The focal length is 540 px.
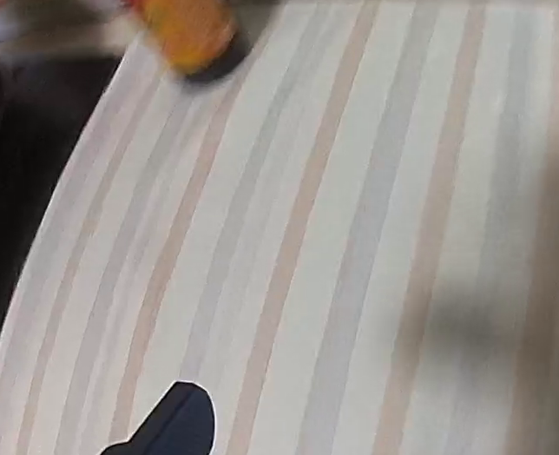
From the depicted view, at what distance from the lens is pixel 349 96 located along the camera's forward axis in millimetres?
340

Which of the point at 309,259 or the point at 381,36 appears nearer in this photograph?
the point at 309,259

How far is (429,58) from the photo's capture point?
0.333 metres

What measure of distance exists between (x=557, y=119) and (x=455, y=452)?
0.661 feet

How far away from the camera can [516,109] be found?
0.964ft

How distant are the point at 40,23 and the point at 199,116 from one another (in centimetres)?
31.6

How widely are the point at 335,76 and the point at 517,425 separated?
0.248m

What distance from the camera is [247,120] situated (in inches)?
14.19

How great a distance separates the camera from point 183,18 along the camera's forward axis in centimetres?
33.2

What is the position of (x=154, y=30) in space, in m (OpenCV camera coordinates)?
(-0.091, -0.130, 0.340)

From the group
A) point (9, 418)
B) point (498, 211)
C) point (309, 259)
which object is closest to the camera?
point (498, 211)

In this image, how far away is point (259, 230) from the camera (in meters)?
0.318

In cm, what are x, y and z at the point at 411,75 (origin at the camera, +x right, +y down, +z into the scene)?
(8.4, -10.0, 33.1)

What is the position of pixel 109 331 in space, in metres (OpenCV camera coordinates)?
(-0.111, 0.064, 0.325)

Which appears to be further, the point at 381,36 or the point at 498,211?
the point at 381,36

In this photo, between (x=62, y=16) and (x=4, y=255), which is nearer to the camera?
(x=4, y=255)

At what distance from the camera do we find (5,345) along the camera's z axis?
1.165ft

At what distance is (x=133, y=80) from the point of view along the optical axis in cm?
42.8

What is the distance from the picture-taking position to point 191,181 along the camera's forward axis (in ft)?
1.159

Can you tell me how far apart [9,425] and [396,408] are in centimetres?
27.1

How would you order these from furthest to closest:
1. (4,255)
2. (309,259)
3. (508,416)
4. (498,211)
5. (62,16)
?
1. (62,16)
2. (4,255)
3. (309,259)
4. (498,211)
5. (508,416)

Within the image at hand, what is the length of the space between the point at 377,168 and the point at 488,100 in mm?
83

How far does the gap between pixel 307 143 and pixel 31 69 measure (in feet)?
1.166
